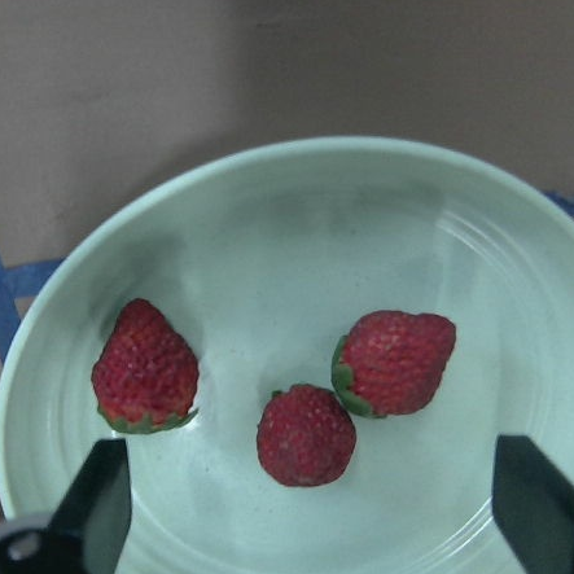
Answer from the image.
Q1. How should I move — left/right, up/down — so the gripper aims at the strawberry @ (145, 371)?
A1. 4.6 cm to the left and 1.8 cm up.

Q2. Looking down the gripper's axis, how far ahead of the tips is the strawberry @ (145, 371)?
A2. Approximately 1.3 cm.

